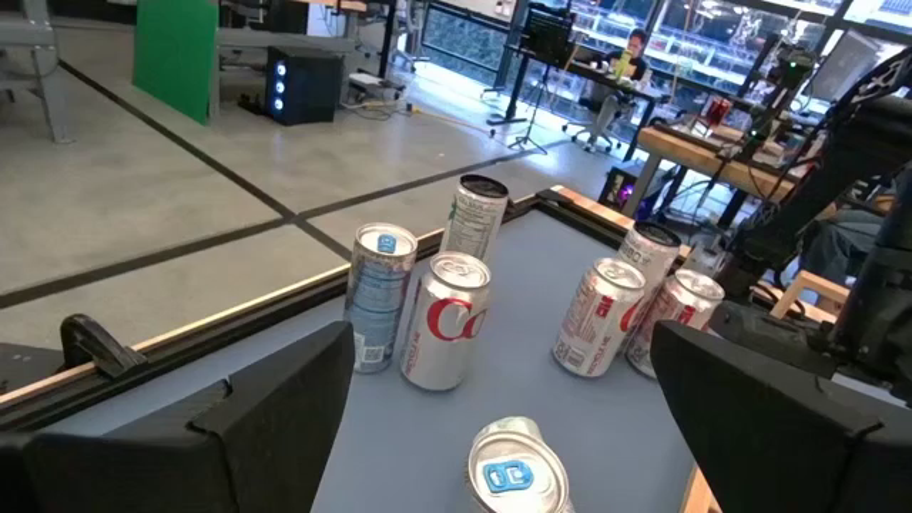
Operator: How far to the side of the end effector does the blue-tabbed can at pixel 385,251 lie?
1: 73 mm right 2: 73 mm left
Robot: 2
Operator: how far ahead of the gripper tips is the blue-tabbed can along its axis
1: 266 mm 2: 385 mm
Robot: 1
Operator: Please report the distance between the fingertips and the silver lid at pixel 458,268.
1: 144 mm 2: 298 mm 3: 207 mm 4: 100 mm
Robot: 2
